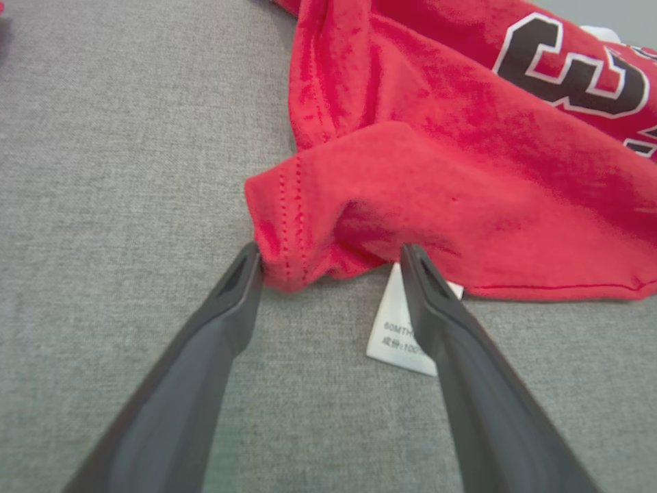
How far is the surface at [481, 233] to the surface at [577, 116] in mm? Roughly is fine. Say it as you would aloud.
one hundred twenty millimetres
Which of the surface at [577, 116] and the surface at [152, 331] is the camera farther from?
the surface at [577, 116]
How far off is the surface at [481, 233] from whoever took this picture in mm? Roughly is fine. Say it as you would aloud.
one hundred twenty-seven millimetres
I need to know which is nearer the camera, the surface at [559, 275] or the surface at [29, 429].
the surface at [29, 429]
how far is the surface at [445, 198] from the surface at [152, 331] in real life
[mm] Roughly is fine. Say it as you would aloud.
one hundred five millimetres
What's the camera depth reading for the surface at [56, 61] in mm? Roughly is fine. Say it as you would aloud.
one hundred forty-five millimetres
